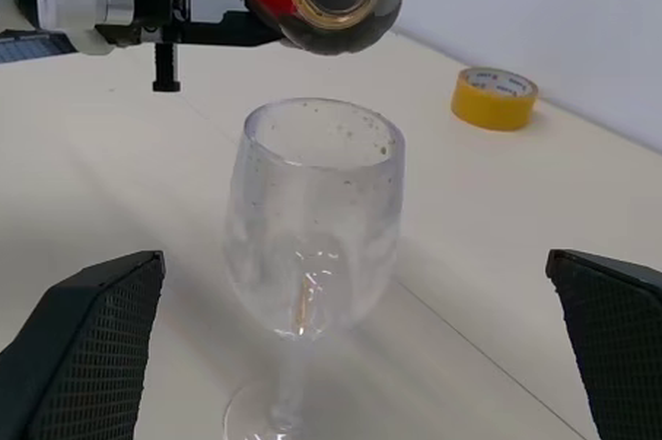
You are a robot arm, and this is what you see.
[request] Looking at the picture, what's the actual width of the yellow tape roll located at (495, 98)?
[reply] roughly 8.0 centimetres
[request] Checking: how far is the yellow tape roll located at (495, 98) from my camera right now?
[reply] Around 59.0 centimetres.
